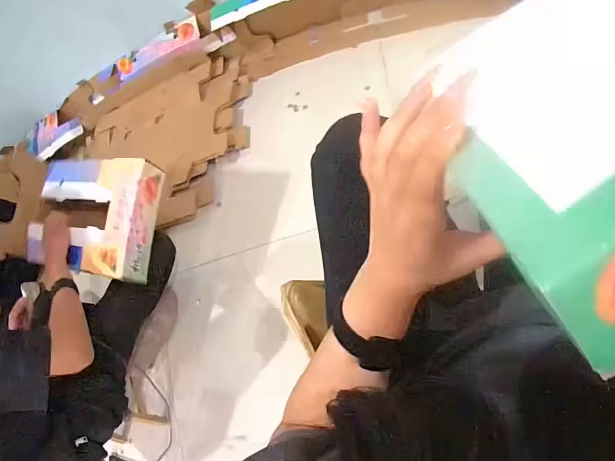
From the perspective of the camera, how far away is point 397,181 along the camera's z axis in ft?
0.764

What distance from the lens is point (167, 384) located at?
1095 mm

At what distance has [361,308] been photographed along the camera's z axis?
0.313 meters

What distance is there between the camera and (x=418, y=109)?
0.726 ft

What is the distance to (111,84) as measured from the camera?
1.552 metres

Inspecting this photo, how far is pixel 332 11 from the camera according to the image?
1359mm

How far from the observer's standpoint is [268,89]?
1401 millimetres

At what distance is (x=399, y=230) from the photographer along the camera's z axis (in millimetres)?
255
